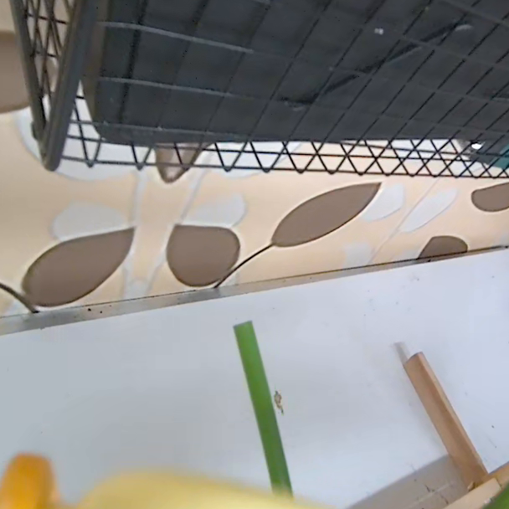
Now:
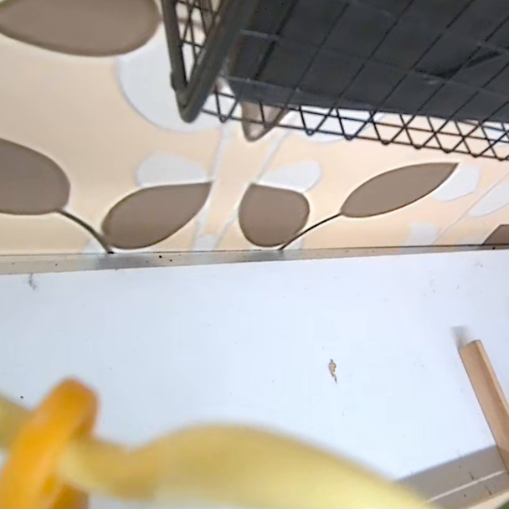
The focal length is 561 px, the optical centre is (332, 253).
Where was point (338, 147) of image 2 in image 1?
[259, 180]
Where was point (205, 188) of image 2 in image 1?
[128, 235]
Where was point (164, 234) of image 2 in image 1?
[91, 286]
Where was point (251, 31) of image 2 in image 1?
[101, 76]
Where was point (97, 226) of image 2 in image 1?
[17, 286]
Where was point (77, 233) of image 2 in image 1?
out of view
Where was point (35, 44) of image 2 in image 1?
out of view
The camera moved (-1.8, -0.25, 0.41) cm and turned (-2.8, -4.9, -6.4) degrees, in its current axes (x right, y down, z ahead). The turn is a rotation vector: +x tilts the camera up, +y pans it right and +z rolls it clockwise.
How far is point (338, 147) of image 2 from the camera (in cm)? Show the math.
In image 1: (259, 180)
Lens distortion: small, but non-square pixels can throw off triangulation
Depth by eye: about 45.5 cm
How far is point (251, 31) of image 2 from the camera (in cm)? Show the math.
In image 1: (101, 76)
Lens distortion: small, but non-square pixels can throw off triangulation
Depth by eye: about 11.2 cm
